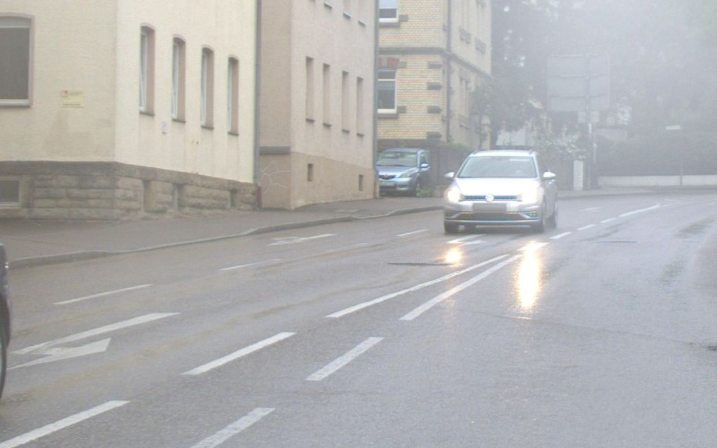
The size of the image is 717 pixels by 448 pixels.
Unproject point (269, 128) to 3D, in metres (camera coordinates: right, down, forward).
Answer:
(-1.92, -2.07, 48.49)

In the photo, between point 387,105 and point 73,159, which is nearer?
point 73,159

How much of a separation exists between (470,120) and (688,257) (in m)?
46.1

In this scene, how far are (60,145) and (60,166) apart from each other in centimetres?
37

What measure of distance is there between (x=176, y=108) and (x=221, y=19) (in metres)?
3.70

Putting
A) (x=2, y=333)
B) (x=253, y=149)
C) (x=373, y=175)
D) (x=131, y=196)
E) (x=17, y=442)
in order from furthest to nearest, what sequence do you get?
(x=373, y=175) > (x=253, y=149) > (x=131, y=196) > (x=2, y=333) > (x=17, y=442)

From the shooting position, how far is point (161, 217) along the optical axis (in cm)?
4050

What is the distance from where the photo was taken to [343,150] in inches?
2193

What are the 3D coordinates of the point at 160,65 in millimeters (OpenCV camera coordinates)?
(-3585, -2862, 40692)

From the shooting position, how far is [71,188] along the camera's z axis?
129 ft

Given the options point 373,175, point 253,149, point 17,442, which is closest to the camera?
point 17,442

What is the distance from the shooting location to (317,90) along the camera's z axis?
174ft

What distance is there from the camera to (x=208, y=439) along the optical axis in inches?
443

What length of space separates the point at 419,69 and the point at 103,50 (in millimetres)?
35811

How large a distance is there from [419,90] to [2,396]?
2461 inches

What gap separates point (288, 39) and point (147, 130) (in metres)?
13.1

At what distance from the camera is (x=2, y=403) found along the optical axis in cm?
1206

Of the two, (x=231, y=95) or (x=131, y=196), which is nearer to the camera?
(x=131, y=196)

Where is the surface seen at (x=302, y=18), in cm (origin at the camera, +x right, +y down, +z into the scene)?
(-132, -477, 5241)

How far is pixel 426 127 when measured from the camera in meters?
74.3

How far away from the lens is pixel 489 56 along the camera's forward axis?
79.8m

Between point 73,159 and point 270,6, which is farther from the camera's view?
point 270,6

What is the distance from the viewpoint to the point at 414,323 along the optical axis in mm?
17817
